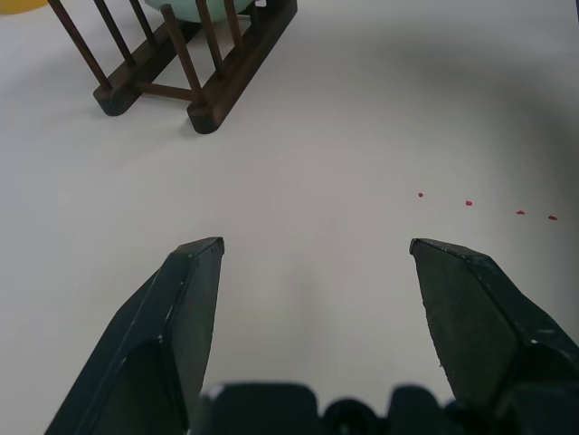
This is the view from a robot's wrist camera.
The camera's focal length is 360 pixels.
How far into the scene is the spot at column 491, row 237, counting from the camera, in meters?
0.198 meters

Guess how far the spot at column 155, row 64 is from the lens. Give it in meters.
0.312 meters

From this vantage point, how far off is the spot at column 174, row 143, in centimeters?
26.9 centimeters

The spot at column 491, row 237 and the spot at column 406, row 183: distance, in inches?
2.3 inches

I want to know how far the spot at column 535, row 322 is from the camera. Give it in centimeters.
6.2 centimeters

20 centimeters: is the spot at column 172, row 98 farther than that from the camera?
Yes

